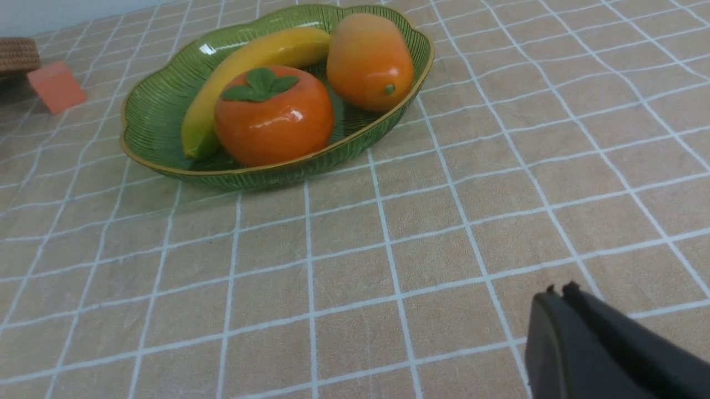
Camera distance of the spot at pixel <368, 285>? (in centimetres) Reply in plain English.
The distance from the camera to the spot at pixel <368, 285> is 28.1cm.
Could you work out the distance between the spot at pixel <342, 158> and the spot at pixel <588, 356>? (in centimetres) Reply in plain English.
The distance separating the spot at pixel <342, 158> and the spot at pixel <588, 356> is roughly 27.4cm.
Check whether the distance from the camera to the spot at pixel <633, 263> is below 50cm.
yes
